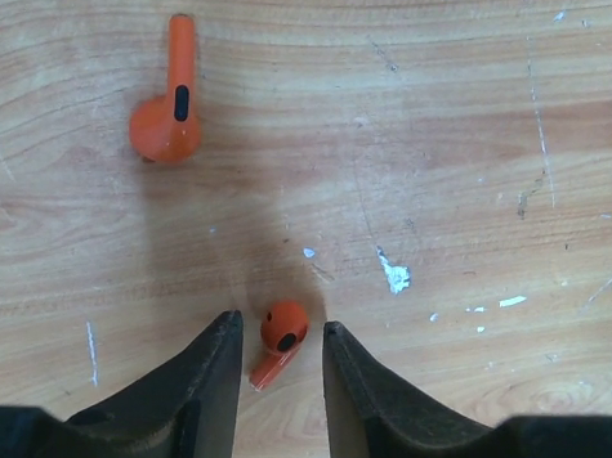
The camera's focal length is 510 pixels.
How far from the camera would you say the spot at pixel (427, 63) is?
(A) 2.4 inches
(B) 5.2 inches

(B) 5.2 inches

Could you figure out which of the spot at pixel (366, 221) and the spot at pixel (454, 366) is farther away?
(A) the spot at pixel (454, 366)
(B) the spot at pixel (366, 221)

(A) the spot at pixel (454, 366)

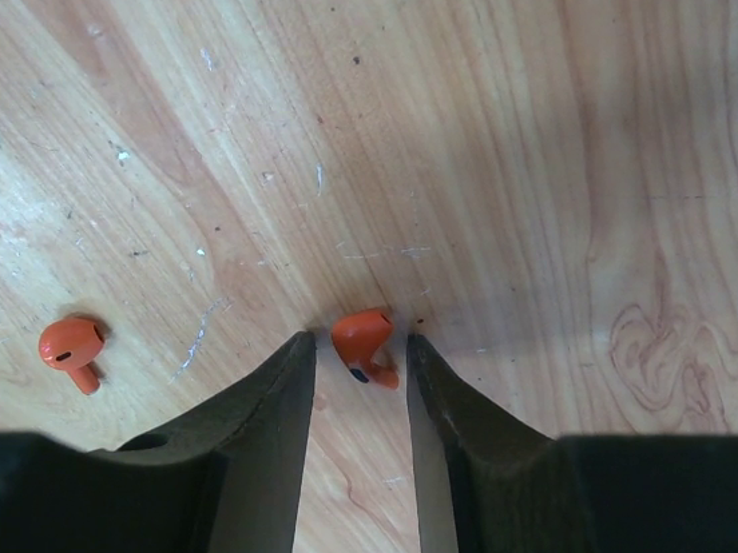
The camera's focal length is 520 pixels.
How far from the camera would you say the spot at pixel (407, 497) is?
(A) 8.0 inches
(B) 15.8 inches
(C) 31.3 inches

(A) 8.0 inches

